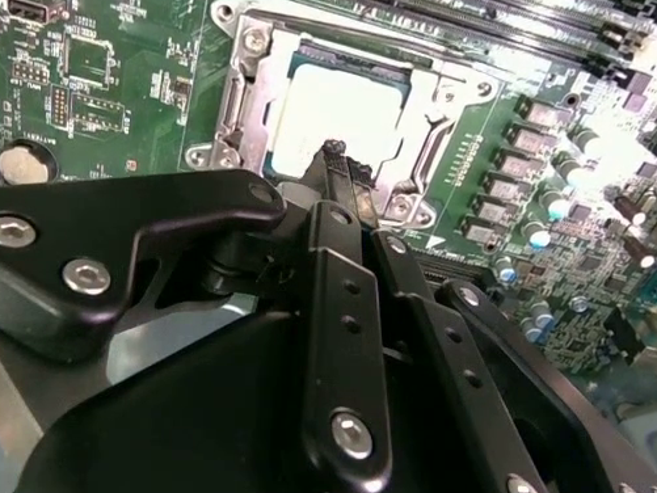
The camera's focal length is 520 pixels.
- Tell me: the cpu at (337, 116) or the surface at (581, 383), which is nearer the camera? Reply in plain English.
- Checking the cpu at (337, 116) against the surface at (581, 383), the one with less depth is the cpu at (337, 116).
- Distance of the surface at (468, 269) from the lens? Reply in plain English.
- The surface at (468, 269) is at a depth of 22.7 centimeters.
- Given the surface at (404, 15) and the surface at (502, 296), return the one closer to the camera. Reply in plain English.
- Of the surface at (404, 15) and the surface at (502, 296), the shallower in depth is the surface at (404, 15).
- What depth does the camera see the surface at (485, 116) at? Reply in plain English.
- From the lens, the surface at (485, 116) is about 19.0 centimeters away.
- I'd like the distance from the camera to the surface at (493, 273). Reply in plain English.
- Looking through the camera, the surface at (493, 273) is about 22.6 centimeters away.
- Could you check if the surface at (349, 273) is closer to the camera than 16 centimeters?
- yes
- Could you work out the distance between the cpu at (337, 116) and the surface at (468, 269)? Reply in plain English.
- The distance from the cpu at (337, 116) to the surface at (468, 269) is 9.1 centimeters.
